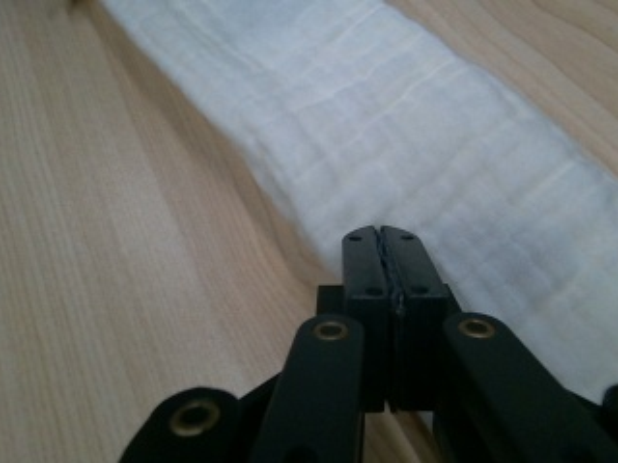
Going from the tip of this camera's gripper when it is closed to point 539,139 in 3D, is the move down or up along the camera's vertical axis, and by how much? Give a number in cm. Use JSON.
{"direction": "up", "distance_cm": 3.0}

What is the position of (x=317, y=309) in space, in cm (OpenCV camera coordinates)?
(0.2, 1.5, 8.3)

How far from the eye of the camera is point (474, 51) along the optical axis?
5.52 inches

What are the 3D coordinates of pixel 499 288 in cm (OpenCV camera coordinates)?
(4.3, 1.3, 9.1)

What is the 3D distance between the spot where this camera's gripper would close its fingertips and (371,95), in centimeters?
5.0

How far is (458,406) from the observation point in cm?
6.6

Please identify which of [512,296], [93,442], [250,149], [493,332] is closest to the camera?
[493,332]

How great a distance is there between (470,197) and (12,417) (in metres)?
0.135

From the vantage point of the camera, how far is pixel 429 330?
0.073 meters

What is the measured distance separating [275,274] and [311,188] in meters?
0.028

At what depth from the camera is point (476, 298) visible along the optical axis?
0.091m

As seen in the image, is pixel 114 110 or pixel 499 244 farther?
pixel 114 110

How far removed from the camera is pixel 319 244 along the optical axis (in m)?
0.109

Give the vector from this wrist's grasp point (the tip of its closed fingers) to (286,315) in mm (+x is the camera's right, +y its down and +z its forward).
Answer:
(-23, 17, 5)

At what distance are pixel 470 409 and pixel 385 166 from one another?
68 mm

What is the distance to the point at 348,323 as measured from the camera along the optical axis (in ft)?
0.234

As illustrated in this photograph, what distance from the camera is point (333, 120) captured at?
12.4 centimetres

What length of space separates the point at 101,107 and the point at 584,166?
0.519 feet

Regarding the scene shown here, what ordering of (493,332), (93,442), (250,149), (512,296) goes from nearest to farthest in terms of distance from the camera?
(493,332)
(512,296)
(93,442)
(250,149)

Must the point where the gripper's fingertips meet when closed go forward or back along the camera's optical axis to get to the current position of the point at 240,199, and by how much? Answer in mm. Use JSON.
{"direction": "forward", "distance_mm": 21}

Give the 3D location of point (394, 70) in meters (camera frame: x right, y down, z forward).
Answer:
(0.027, -0.051, 0.130)

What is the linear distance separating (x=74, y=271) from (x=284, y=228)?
0.217 ft

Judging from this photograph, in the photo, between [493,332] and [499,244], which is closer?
[493,332]

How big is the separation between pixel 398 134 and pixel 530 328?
6.1cm

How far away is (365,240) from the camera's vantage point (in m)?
0.094

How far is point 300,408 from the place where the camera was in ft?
0.178
